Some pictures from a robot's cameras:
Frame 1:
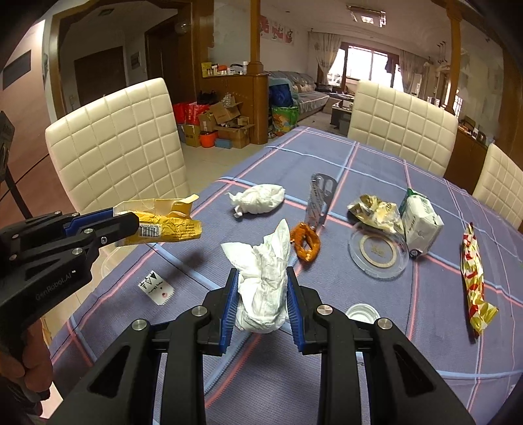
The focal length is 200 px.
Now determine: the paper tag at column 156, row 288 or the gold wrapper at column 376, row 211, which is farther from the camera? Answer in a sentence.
The gold wrapper sits farther back.
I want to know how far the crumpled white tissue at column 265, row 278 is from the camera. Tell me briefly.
Depth: 10.0 cm.
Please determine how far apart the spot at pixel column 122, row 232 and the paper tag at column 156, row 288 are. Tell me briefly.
Roughly 9.2 cm.
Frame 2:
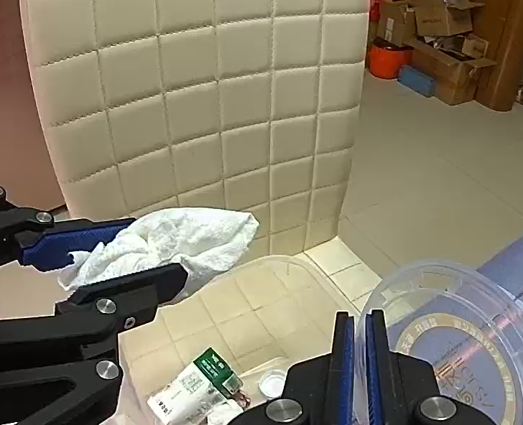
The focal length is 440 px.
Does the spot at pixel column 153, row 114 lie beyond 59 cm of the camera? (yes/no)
No.
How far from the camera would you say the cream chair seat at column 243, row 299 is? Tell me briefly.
64.0 cm from the camera.
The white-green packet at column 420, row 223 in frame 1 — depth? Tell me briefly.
Around 18.8 cm.
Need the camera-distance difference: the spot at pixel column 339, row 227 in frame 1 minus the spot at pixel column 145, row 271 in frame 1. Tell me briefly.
Just about 5.5 cm.
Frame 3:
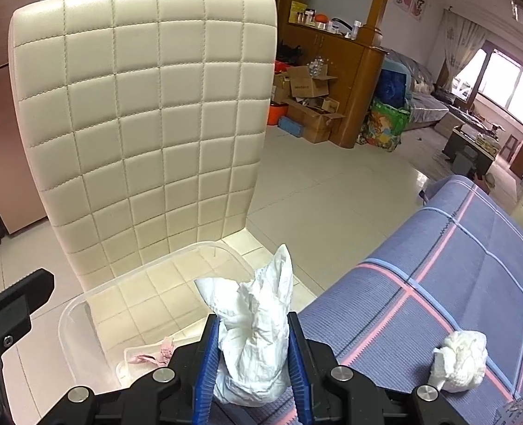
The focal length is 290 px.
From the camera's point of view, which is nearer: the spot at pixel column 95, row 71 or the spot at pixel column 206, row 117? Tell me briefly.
Closer: the spot at pixel column 95, row 71
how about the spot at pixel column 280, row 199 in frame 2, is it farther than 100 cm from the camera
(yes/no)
No.
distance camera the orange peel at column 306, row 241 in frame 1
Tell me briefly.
23.7 cm.
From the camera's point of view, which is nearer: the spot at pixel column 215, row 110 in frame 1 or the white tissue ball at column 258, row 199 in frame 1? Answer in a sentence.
The white tissue ball at column 258, row 199 in frame 1 sits closer.
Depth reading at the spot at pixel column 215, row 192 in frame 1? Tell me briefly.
Close to 30.9 cm.
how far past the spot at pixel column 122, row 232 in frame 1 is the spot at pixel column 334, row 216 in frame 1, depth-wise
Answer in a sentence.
That's about 15.0 cm.
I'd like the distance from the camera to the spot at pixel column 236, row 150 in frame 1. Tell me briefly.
Around 219.0 cm.
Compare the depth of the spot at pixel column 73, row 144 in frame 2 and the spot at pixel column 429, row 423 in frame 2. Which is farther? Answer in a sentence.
The spot at pixel column 73, row 144 in frame 2, it's more distant.
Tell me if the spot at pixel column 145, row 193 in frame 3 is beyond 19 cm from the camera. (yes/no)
Yes.
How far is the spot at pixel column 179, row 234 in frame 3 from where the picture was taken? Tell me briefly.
53.1 cm from the camera.
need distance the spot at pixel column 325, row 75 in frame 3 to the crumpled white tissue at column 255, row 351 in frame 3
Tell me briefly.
Around 221.6 cm.
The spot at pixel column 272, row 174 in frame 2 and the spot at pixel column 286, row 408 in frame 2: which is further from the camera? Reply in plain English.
The spot at pixel column 272, row 174 in frame 2, by depth.
